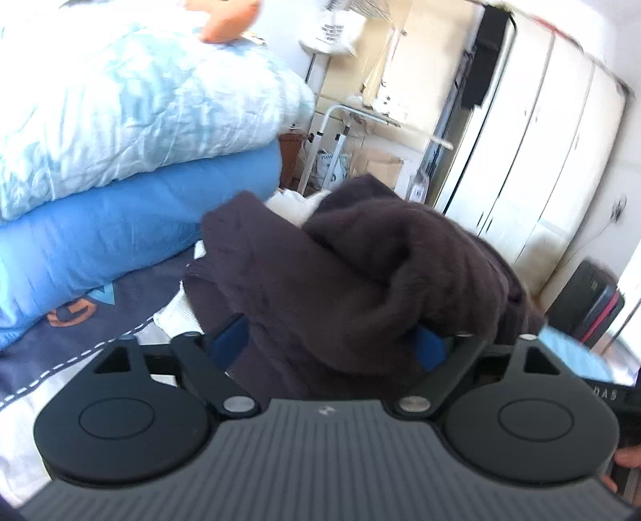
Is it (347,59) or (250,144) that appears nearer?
(250,144)

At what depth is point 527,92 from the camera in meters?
1.25

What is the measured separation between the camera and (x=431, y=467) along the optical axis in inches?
1.73

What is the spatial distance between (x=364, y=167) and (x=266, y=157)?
1.03 meters

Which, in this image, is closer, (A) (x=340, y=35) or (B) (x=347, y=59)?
(A) (x=340, y=35)

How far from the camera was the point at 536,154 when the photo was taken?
1.39 meters

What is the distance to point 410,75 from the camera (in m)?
1.54

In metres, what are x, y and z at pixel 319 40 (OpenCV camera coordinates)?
(-0.035, -1.150, 1.308)

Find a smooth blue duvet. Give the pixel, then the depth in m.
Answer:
[120, 225], 0.250 m

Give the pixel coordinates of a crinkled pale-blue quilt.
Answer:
(132, 100)

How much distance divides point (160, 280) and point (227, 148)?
18.8 cm

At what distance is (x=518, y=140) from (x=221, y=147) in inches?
68.44

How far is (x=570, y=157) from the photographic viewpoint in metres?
1.33

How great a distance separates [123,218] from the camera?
0.25 meters

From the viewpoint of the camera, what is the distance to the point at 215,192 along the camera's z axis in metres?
0.35

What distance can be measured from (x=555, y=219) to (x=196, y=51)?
2083 millimetres

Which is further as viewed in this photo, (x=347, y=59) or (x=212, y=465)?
(x=347, y=59)

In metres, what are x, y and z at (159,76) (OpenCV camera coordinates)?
(-0.144, -0.154, 0.195)

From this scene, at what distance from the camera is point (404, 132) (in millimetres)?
1692
